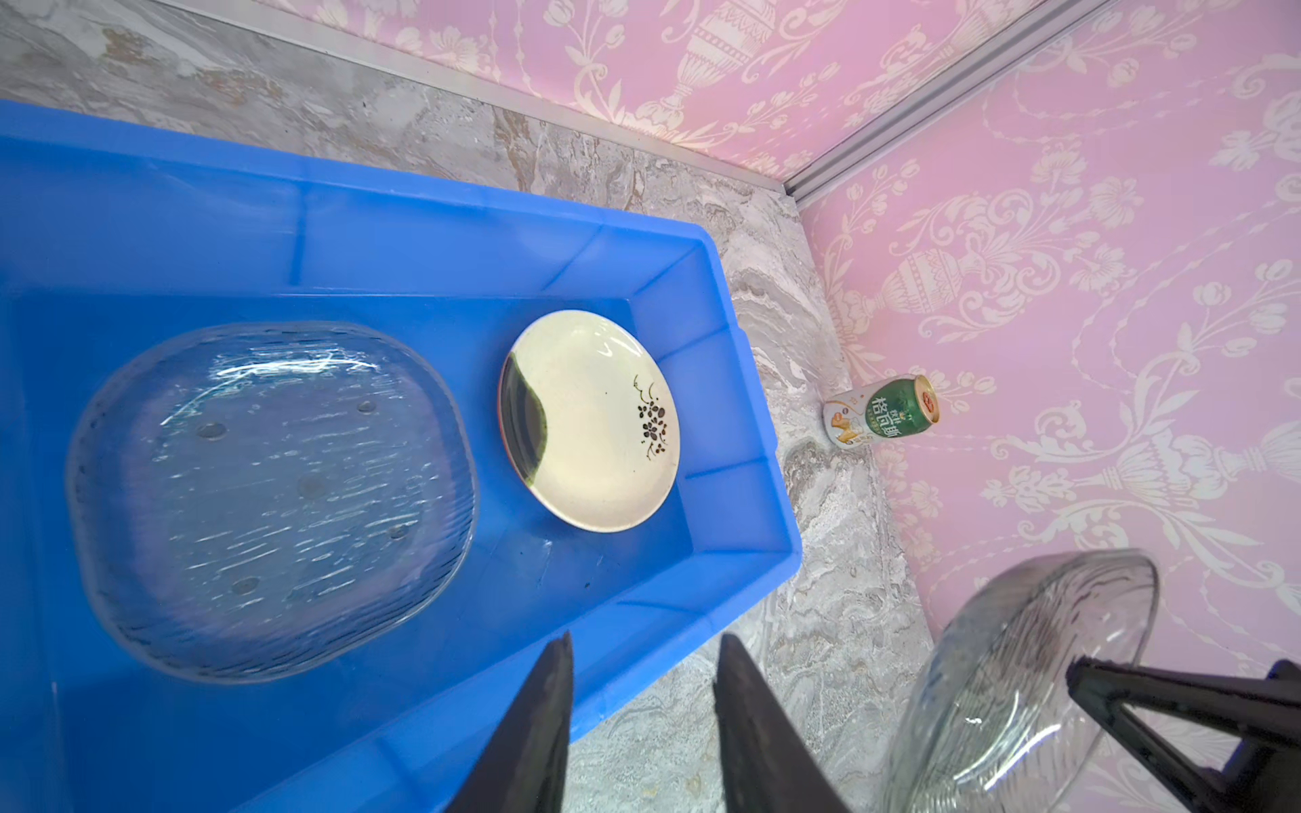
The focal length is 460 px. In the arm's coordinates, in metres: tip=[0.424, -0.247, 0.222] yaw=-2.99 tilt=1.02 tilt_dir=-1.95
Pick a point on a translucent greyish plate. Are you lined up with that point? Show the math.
Translucent greyish plate: pixel (273, 501)
Where the gripper would land if lowered vertically: (411, 619)
Gap right in the image ≈ -0.062 m
Gap up in the image ≈ 0.049 m
Image right, in the arm's axes = (cos(yaw), sin(yaw)) = (cos(-2.99), sin(-2.99)) = (-0.989, -0.151)
Image up, in the arm's axes = (-sin(yaw), cos(yaw)) = (0.151, -0.989)
Move = gap right · image right + gap up · image up = -0.062 · (-0.989, -0.151) + 0.049 · (0.151, -0.989) = (0.069, -0.039) m
New position = tip + move = (0.424, -0.247) + (0.069, -0.039) = (0.493, -0.286) m
Length of the move = √(0.069² + (-0.039)²) = 0.079 m
Lined up (within 0.02 m)? 0.079 ≥ 0.02, so no
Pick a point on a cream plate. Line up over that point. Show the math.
Cream plate: pixel (585, 402)
Where the gripper would land if lowered vertically: (411, 619)
Gap right in the image ≈ 0.101 m
Gap up in the image ≈ 0.131 m
Image right, in the arm's axes = (cos(yaw), sin(yaw)) = (cos(-2.99), sin(-2.99)) = (-0.989, -0.151)
Image up, in the arm's axes = (-sin(yaw), cos(yaw)) = (0.151, -0.989)
Move = gap right · image right + gap up · image up = 0.101 · (-0.989, -0.151) + 0.131 · (0.151, -0.989) = (-0.080, -0.145) m
New position = tip + move = (0.424, -0.247) + (-0.080, -0.145) = (0.344, -0.392) m
Length of the move = √((-0.080)² + (-0.145)²) = 0.166 m
Already lined up (within 0.02 m)? 0.166 ≥ 0.02, so no
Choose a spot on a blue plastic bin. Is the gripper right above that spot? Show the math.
Blue plastic bin: pixel (164, 235)
Where the gripper would land if lowered vertically: (411, 619)
Gap right in the image ≈ -0.119 m
Gap up in the image ≈ 0.136 m
Image right, in the arm's axes = (cos(yaw), sin(yaw)) = (cos(-2.99), sin(-2.99)) = (-0.989, -0.151)
Image up, in the arm's axes = (-sin(yaw), cos(yaw)) = (0.151, -0.989)
Move = gap right · image right + gap up · image up = -0.119 · (-0.989, -0.151) + 0.136 · (0.151, -0.989) = (0.138, -0.117) m
New position = tip + move = (0.424, -0.247) + (0.138, -0.117) = (0.562, -0.364) m
Length of the move = √(0.138² + (-0.117)²) = 0.181 m
Lined up (within 0.02 m)? 0.181 ≥ 0.02, so no
